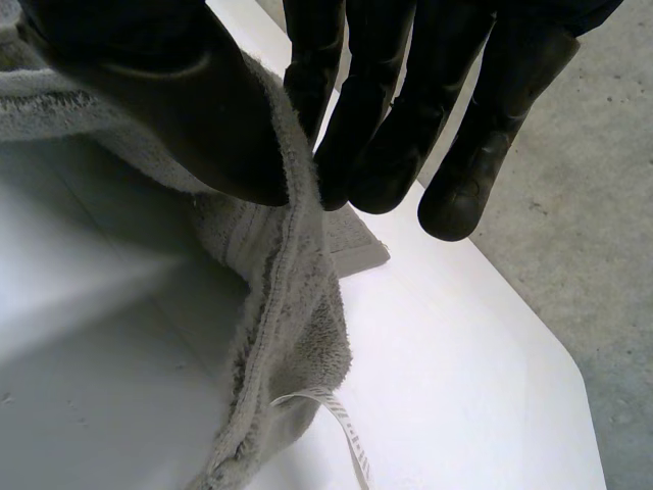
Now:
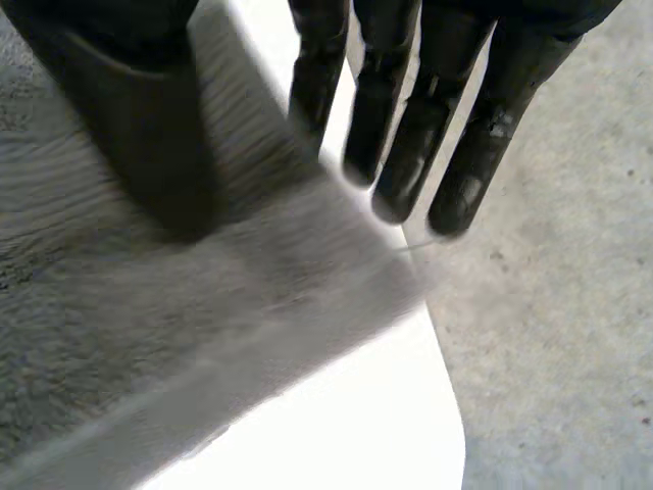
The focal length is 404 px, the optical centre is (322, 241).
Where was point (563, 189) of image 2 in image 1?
[562, 133]
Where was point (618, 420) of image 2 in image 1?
out of view
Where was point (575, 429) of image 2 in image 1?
out of view
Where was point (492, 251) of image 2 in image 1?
[529, 203]
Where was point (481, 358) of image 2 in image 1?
[560, 292]
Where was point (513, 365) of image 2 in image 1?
[589, 287]
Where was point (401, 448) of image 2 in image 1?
[516, 369]
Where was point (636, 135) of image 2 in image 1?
[599, 70]
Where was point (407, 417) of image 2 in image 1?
[512, 347]
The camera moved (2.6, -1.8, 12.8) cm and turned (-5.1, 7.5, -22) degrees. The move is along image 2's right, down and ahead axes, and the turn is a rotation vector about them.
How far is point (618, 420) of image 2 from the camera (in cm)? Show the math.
Match in image 1: out of view, so can't triangulate
Estimated depth ≈ 47.5 cm
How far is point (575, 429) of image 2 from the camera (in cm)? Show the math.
Match in image 1: out of view, so can't triangulate
Estimated depth ≈ 49.7 cm
